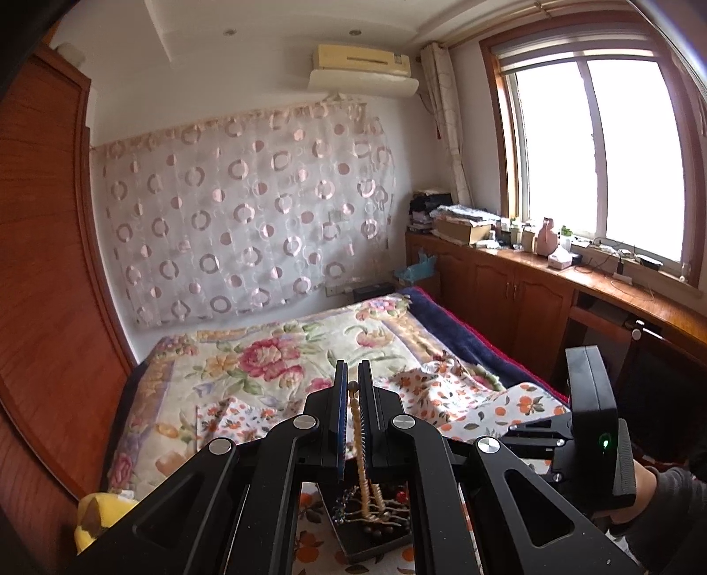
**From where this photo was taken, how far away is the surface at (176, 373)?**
Looks like 92.3 centimetres.

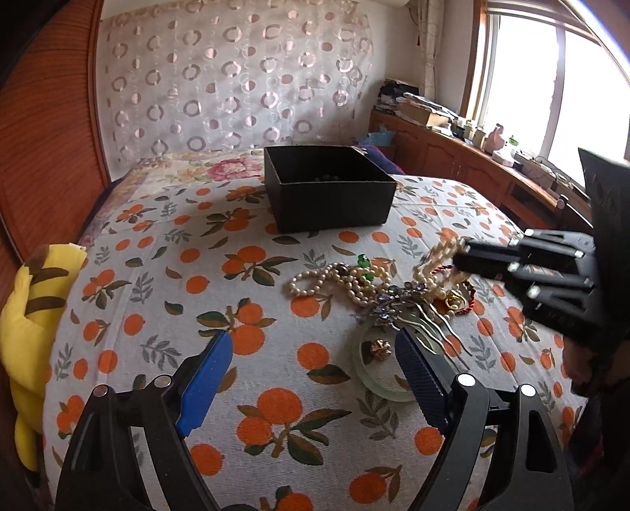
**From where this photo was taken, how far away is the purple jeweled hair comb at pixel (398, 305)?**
Looks like 17.2 centimetres.

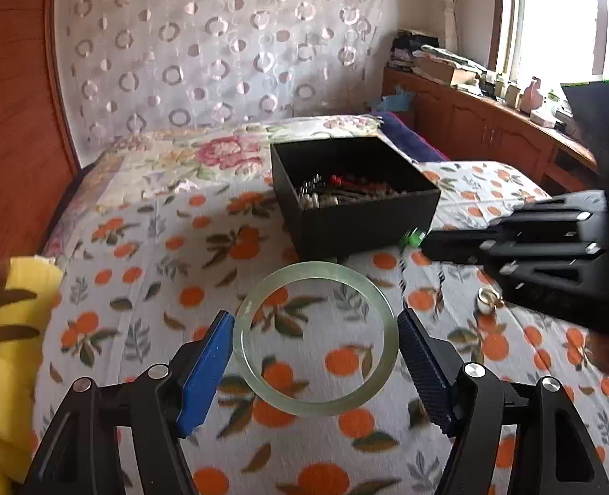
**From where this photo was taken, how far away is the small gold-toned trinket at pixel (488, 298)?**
Looks like 20.6 centimetres.

